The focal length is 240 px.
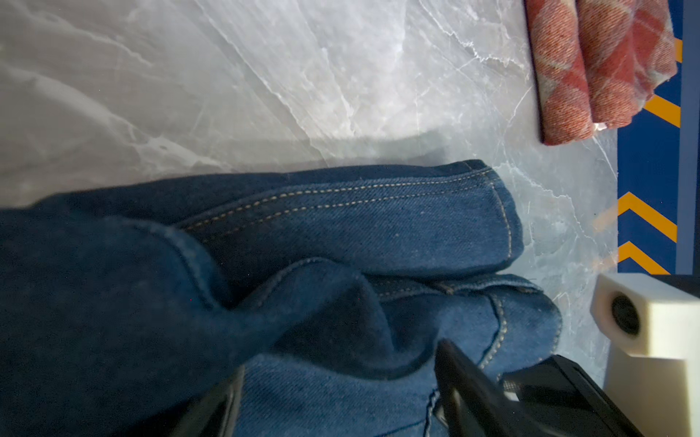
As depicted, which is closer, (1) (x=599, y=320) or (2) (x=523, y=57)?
(1) (x=599, y=320)

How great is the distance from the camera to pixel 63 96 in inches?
3.04

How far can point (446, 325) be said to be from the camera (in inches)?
4.15

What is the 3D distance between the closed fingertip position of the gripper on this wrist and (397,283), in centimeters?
3.7

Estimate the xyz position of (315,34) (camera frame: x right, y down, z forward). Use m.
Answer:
(-0.012, -0.081, 0.118)

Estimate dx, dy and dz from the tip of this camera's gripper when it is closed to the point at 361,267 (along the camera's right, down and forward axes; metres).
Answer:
(0.009, -0.030, 0.010)

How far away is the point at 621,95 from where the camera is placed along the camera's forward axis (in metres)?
0.207

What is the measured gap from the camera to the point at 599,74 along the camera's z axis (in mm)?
209

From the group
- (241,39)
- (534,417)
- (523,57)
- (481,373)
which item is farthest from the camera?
(523,57)

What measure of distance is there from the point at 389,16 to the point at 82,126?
0.488 feet

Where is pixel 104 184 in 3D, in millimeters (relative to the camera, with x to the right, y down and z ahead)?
(-80, -10, 83)

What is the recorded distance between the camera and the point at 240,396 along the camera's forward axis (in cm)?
8.9

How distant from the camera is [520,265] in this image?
23.2 cm

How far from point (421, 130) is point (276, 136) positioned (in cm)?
9.4

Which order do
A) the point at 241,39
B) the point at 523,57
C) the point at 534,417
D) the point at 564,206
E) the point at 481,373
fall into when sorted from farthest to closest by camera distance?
1. the point at 564,206
2. the point at 523,57
3. the point at 534,417
4. the point at 241,39
5. the point at 481,373

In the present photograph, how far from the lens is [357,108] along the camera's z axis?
0.132 metres

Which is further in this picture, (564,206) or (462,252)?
(564,206)

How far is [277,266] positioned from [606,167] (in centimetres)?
47.2

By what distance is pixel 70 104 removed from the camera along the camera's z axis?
78 mm

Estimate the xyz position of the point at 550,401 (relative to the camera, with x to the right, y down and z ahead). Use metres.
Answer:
(0.127, 0.106, 0.148)

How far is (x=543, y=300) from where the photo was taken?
12.5cm

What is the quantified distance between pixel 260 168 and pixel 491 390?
0.109 metres

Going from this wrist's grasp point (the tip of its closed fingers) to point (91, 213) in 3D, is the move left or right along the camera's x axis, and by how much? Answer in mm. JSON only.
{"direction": "left", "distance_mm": 80}

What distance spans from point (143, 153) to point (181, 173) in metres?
0.013

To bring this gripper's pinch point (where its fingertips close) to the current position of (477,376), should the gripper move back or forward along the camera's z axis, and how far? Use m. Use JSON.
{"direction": "back", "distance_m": 0.021}

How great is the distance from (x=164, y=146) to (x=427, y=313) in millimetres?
120
